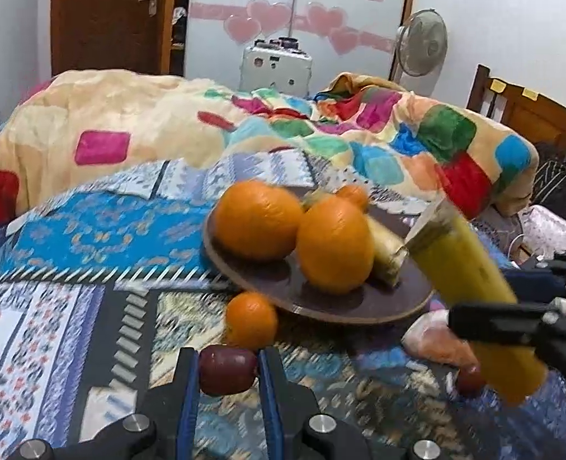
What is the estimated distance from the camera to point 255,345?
18.5cm

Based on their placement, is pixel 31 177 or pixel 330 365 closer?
pixel 330 365

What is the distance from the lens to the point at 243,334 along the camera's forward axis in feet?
0.603

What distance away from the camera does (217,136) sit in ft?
1.928

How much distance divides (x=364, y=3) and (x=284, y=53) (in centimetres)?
82.2

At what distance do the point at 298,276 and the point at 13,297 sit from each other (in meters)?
0.213

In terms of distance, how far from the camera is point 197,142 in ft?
1.816

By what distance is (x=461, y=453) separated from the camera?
0.146m

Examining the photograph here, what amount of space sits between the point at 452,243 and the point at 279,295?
121 mm

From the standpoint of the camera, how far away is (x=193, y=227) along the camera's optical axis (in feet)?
0.956

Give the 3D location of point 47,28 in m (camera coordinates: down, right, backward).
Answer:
(-1.604, -1.653, -1.805)

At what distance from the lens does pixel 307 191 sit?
0.363 meters

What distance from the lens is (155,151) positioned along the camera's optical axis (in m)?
0.513

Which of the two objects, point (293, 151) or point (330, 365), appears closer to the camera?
point (330, 365)

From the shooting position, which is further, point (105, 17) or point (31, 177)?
point (105, 17)

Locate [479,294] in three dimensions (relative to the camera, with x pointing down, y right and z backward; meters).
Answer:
(0.025, 0.088, -0.134)

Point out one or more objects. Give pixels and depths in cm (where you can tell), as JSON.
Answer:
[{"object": "dark red fruit", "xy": [227, 370], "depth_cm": 11.2}, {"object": "fan", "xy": [423, 43], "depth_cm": 157.9}, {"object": "cloth", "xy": [6, 302], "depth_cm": 18.0}, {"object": "wooden headboard", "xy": [560, 123]}, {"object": "yellow cut stalk", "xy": [387, 252], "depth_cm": 24.9}, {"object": "patchwork blanket", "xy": [230, 134]}]

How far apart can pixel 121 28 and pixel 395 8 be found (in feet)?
6.313
